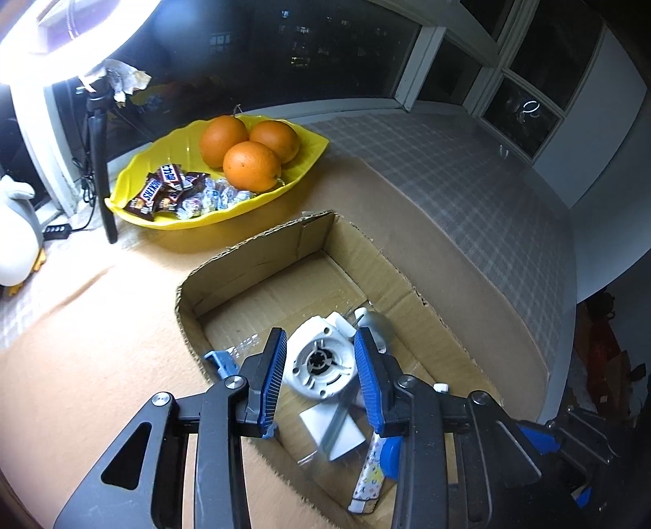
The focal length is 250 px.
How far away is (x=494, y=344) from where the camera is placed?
268mm

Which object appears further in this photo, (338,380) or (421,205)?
(421,205)

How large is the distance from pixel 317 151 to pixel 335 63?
32.4cm

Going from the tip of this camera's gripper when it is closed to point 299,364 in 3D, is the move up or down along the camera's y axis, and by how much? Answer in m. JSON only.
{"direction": "down", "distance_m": 0.031}

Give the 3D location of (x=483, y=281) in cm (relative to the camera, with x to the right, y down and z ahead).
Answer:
(24.8, 1.7, 32.3)

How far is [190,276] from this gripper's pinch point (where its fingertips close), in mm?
110

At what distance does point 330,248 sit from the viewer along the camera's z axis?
26.6 cm

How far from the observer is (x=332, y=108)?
1.669 feet

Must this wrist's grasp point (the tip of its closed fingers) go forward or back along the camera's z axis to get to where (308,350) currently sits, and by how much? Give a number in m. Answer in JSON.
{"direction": "forward", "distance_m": 0.039}

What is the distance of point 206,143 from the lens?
280mm

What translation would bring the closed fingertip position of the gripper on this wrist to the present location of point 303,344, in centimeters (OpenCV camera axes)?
(-1.2, 1.6, 3.7)

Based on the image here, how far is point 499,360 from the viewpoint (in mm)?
257

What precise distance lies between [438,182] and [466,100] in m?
1.027

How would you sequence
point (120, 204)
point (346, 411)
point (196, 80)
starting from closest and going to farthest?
1. point (346, 411)
2. point (120, 204)
3. point (196, 80)

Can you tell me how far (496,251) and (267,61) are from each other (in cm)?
55.5

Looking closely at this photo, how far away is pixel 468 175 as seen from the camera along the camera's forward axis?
0.509 metres

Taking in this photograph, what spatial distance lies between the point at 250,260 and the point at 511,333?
367mm

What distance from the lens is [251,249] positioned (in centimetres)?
20.3

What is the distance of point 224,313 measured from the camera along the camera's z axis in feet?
0.720

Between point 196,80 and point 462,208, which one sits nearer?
point 196,80

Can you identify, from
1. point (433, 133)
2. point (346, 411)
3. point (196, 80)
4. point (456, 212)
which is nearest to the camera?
point (346, 411)

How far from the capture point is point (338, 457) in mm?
155

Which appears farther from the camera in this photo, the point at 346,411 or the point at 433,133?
the point at 433,133

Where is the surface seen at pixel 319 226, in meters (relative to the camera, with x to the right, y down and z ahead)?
(-0.001, -0.042, 0.238)

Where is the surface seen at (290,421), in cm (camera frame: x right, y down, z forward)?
(-2.5, 12.8, 18.3)

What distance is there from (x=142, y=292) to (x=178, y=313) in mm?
104

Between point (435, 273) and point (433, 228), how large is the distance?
0.278 feet
